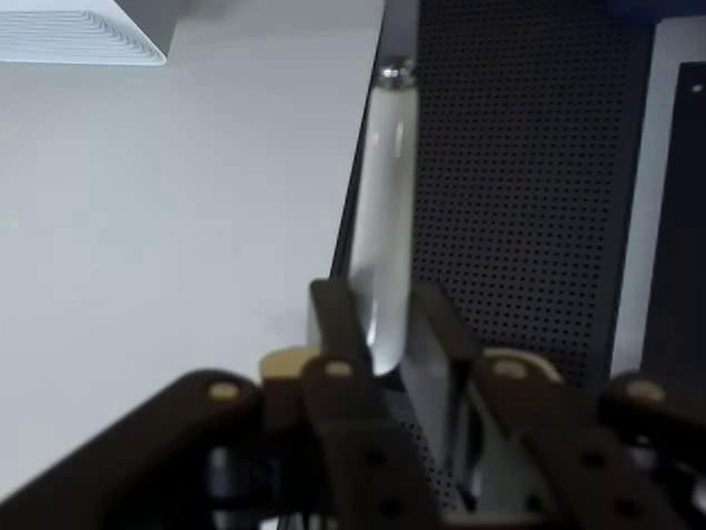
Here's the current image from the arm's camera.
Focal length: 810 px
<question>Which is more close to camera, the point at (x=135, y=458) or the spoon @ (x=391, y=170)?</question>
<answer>point at (x=135, y=458)</answer>
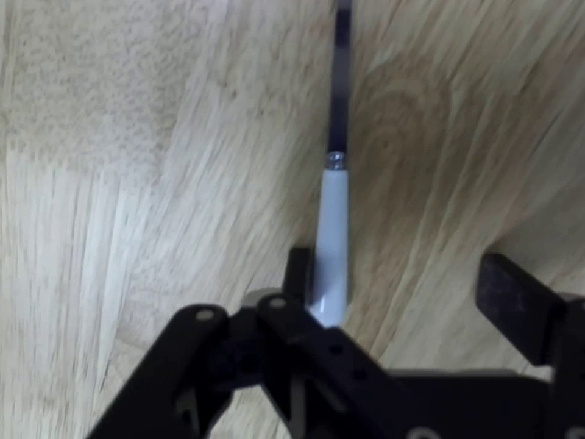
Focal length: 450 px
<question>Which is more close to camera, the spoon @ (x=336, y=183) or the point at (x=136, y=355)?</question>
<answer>spoon @ (x=336, y=183)</answer>
